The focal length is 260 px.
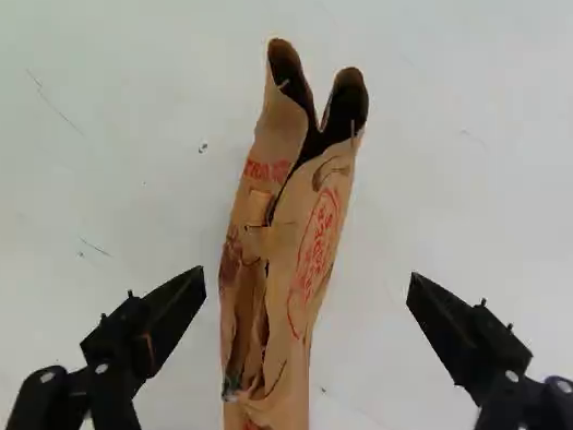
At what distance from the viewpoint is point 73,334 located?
525 mm

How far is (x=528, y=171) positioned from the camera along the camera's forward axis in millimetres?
485

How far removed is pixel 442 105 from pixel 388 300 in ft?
1.302

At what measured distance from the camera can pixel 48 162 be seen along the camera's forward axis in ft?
1.580

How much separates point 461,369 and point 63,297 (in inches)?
25.59

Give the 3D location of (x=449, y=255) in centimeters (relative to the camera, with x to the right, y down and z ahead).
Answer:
(33.5, 8.5, 50.8)

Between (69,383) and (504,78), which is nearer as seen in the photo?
(69,383)

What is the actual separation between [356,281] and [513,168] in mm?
389

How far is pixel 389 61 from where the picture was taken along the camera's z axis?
459 mm

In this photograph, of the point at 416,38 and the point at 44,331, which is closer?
the point at 416,38

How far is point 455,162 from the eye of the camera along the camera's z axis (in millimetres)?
483

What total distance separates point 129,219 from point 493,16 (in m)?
0.770

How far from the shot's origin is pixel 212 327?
20.70 inches

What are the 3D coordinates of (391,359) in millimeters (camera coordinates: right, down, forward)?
(227, 314, 539)

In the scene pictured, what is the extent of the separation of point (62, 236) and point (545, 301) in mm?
999

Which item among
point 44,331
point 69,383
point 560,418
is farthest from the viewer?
point 44,331

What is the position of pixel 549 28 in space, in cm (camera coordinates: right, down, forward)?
(50.6, -36.0, 44.9)

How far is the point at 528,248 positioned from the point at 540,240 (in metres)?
0.031

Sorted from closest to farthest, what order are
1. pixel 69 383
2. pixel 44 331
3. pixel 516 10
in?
pixel 69 383 < pixel 516 10 < pixel 44 331

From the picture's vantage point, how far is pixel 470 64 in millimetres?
459

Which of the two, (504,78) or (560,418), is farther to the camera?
(504,78)

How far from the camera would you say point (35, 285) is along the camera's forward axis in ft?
1.679

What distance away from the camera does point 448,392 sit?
21.72 inches
